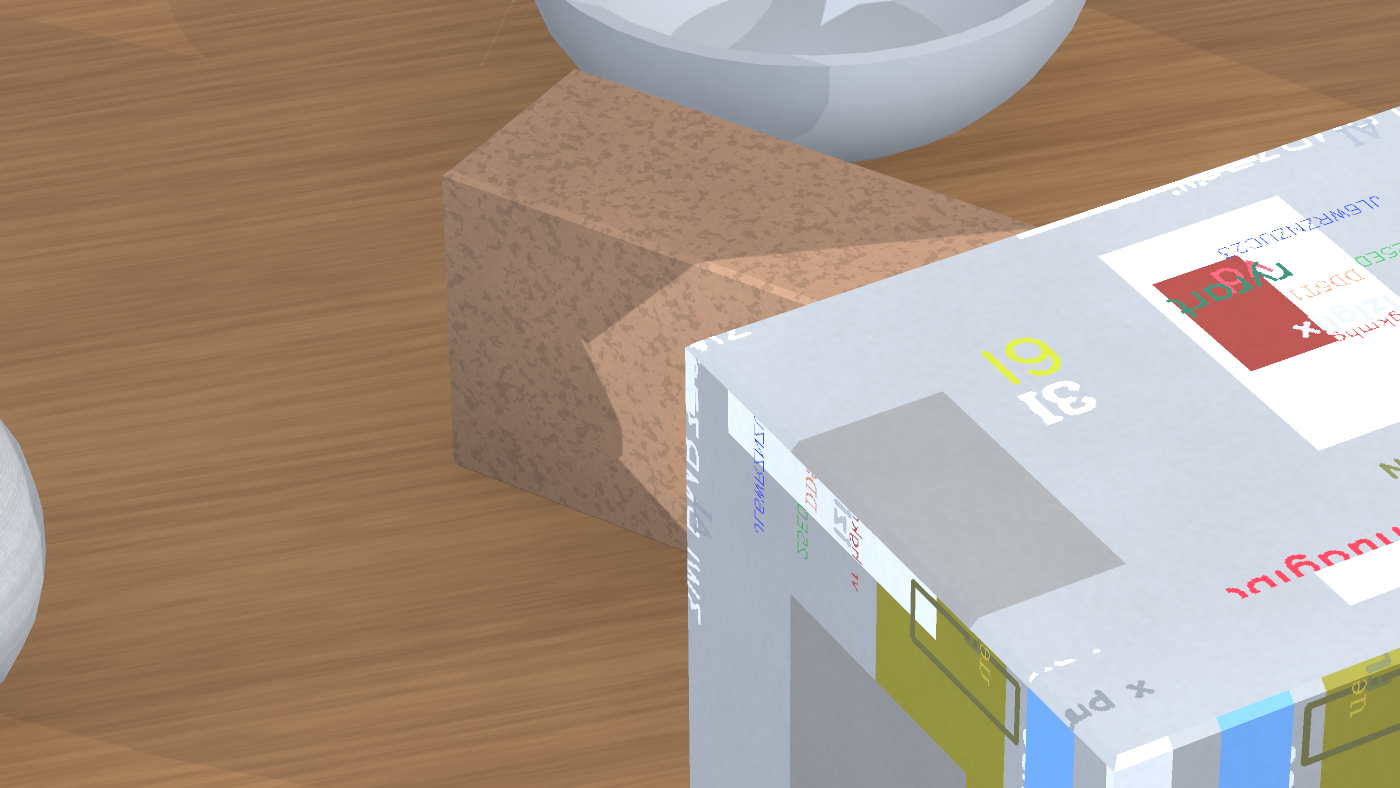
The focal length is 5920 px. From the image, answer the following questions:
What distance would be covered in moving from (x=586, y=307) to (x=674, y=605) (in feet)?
0.138

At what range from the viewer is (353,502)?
2.690 feet

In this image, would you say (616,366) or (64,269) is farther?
(64,269)

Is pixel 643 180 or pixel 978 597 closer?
pixel 978 597

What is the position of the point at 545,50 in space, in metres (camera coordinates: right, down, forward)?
(-0.024, -0.053, 0.916)

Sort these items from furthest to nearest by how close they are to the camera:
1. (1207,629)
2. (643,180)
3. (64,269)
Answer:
(64,269)
(643,180)
(1207,629)

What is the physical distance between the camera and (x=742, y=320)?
2.560ft

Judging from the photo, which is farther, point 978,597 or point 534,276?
point 534,276

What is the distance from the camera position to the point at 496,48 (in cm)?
91.6

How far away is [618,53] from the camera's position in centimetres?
86.2

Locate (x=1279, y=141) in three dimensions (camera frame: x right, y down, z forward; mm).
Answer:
(87, -38, 893)

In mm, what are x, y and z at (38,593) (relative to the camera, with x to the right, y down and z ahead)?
(-85, 26, 763)

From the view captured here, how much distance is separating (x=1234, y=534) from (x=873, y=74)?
389 millimetres

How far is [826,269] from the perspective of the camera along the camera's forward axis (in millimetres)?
778

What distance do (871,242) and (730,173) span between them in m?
0.025

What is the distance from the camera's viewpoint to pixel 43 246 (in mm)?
872

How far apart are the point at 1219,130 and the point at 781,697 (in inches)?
16.21

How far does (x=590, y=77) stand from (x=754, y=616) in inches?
12.90

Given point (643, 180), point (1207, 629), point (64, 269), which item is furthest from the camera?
point (64, 269)

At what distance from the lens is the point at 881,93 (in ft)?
2.807

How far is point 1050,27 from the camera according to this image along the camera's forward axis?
86.8 cm

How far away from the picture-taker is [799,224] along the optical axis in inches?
30.96

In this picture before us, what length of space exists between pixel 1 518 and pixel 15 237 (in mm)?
130
